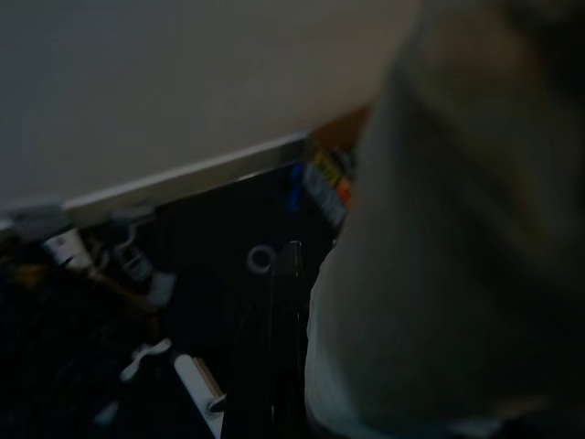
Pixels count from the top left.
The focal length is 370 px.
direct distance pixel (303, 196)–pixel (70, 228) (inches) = 18.1
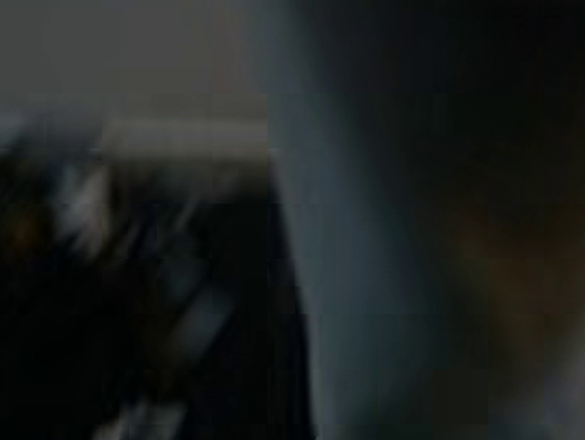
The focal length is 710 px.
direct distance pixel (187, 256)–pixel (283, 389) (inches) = 28.7
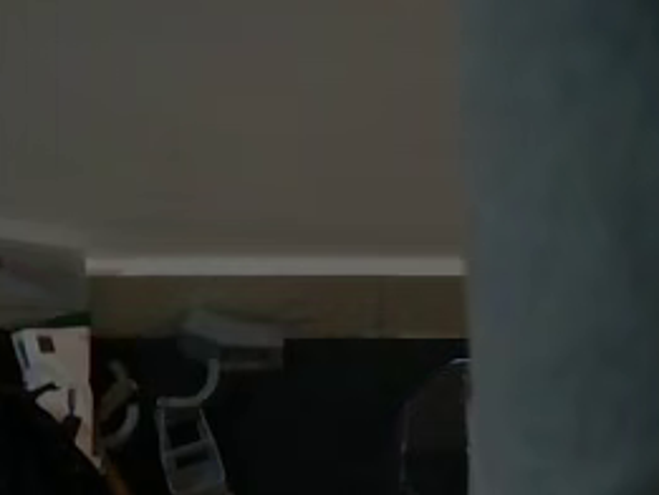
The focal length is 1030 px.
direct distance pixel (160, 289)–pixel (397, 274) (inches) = 6.9
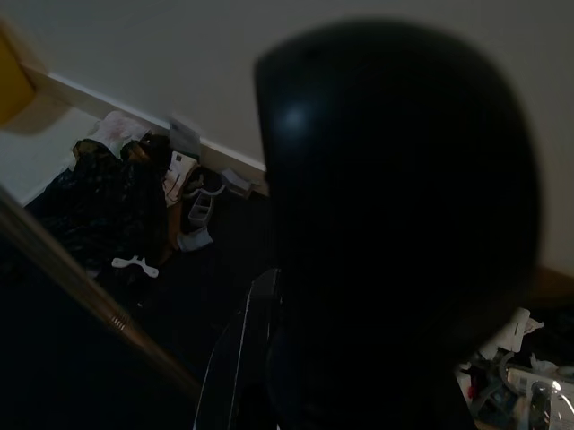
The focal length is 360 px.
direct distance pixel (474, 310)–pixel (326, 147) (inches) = 1.8
